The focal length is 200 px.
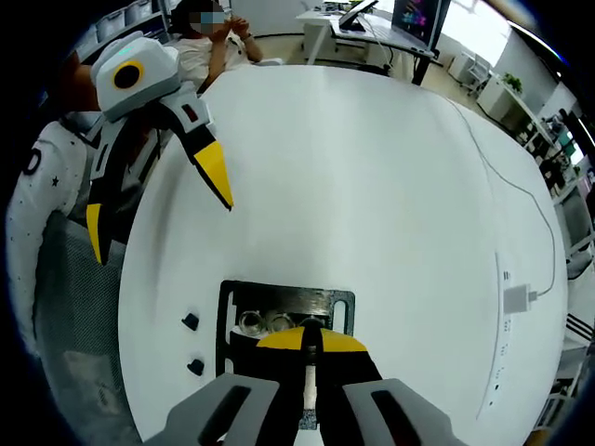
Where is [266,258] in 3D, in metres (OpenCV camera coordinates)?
(-0.041, 0.024, 0.203)

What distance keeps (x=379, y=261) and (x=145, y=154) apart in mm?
1599

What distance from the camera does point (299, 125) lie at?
266 mm

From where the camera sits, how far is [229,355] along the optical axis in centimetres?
16.5

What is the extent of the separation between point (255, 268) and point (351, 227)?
11.3 centimetres

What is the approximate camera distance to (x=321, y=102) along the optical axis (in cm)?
28.8

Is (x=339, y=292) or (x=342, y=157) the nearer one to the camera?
(x=339, y=292)

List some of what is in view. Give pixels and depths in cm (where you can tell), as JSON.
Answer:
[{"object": "dark grey vise", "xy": [223, 321], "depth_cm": 17.7}, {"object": "white power strip", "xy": [503, 339]}]

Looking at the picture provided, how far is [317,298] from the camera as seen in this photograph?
0.151 m

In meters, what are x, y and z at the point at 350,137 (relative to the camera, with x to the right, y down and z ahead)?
(0.065, -0.144, 0.259)

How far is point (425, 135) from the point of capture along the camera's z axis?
0.273 m

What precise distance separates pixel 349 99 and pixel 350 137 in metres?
0.111

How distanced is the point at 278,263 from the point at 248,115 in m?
0.251

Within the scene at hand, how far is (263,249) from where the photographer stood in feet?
0.676

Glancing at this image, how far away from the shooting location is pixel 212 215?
21.8cm

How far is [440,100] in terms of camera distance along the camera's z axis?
1.071 ft

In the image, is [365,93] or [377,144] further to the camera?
[365,93]

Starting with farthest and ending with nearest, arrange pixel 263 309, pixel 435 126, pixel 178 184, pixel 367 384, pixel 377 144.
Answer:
pixel 435 126 > pixel 377 144 > pixel 178 184 > pixel 263 309 > pixel 367 384
